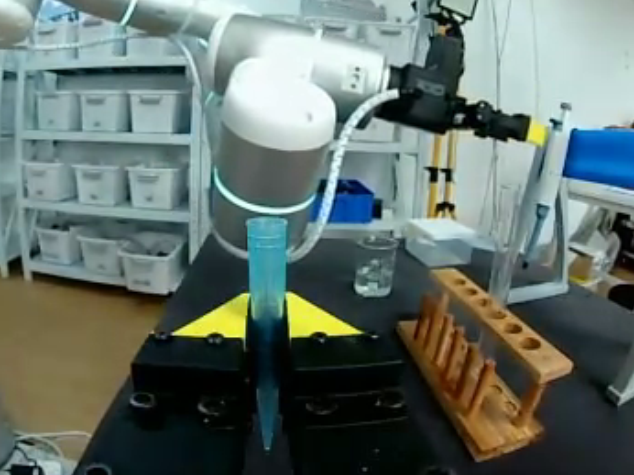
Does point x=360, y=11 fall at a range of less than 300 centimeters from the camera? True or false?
true
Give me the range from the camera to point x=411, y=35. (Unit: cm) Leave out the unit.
185.8
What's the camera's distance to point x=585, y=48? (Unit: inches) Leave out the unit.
99.6
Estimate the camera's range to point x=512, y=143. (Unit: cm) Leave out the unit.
264.6
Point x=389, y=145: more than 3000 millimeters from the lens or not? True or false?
false
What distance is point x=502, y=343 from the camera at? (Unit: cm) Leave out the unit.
29.6
